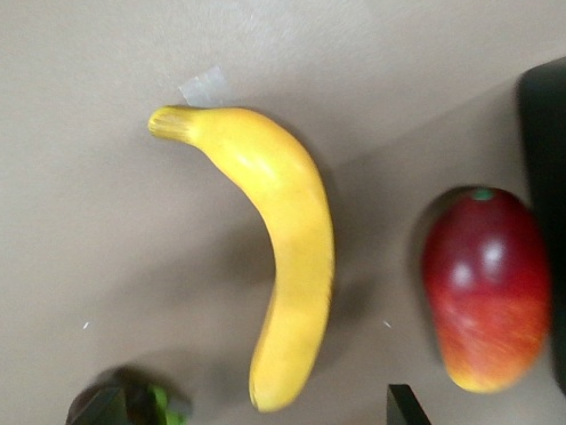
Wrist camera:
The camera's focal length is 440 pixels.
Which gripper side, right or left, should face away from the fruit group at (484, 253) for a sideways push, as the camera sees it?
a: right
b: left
b

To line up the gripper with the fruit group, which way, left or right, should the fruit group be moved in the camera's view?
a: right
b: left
b

